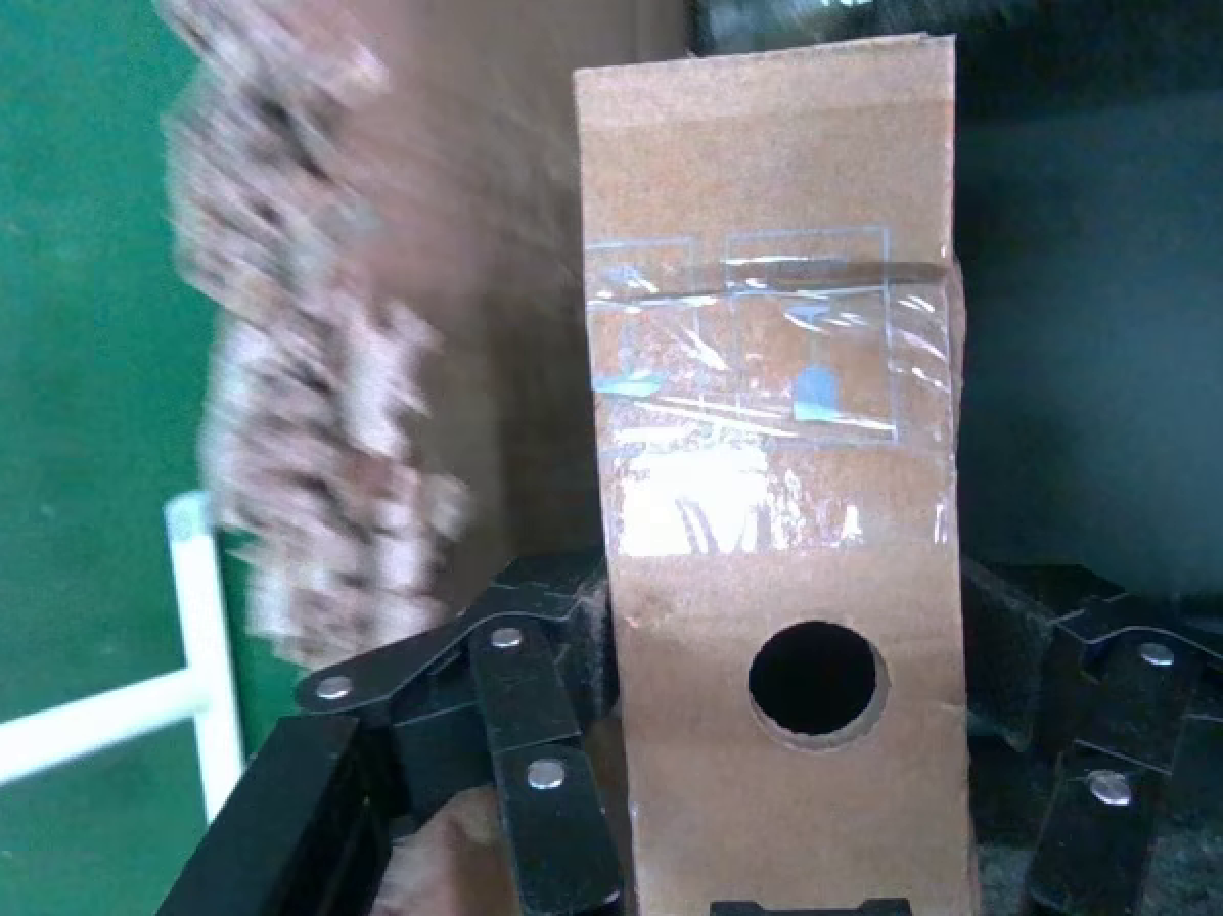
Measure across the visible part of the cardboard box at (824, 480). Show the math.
True span ≈ 5.4 cm
Endpoints: (599, 489), (955, 475)
Apparent span = √((955 − 599)² + (489 − 475)²) = 356 px
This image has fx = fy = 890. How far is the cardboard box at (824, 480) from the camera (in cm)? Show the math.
Distance = focal length × true span ÷ apparent span = 890 × 5.4 ÷ 356 = 13.5 cm
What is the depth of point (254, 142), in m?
0.14
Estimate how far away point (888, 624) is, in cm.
13.5
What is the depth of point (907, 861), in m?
0.14
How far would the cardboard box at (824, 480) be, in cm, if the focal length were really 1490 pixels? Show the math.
Distance = focal length × true span ÷ apparent span = 1490 × 5.4 ÷ 356 = 22.6 cm
